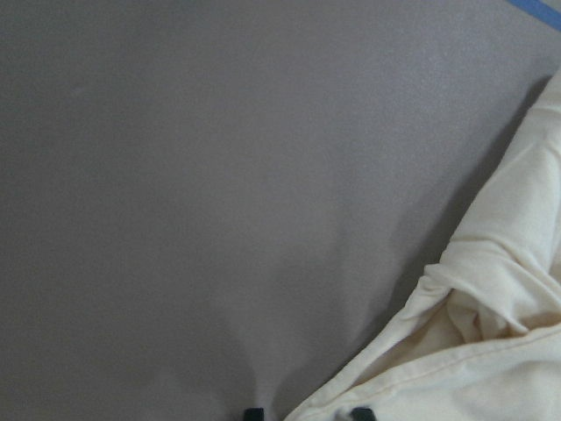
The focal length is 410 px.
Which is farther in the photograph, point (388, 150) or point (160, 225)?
point (388, 150)

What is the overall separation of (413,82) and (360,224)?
0.07 meters

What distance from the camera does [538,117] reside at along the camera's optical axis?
182 millimetres

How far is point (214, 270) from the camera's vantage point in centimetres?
16.2

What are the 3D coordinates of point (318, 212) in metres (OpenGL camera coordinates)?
(0.016, 0.000, -0.173)

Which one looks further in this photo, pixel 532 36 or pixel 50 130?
pixel 532 36

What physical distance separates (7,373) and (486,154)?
0.22m

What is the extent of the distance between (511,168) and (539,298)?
5.4 centimetres

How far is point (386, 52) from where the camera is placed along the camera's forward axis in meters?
0.19

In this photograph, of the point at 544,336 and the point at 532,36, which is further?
the point at 532,36

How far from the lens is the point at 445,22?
0.640 feet

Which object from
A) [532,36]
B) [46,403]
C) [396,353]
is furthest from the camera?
[532,36]

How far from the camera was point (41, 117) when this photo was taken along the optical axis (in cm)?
15.6

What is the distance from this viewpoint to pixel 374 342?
0.17 meters

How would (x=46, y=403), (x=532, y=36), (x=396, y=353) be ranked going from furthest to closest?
(x=532, y=36) → (x=396, y=353) → (x=46, y=403)

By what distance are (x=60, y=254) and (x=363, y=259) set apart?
0.12m

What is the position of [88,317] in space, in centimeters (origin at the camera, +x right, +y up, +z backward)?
(-7.1, -3.9, -15.2)

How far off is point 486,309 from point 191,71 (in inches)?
5.90

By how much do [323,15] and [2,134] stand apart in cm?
14.0

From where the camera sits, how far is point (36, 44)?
158mm

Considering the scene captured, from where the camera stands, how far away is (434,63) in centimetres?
19.2

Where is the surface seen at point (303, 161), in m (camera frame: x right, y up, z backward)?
(0.010, 0.022, -0.174)

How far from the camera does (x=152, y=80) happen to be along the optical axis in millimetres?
165
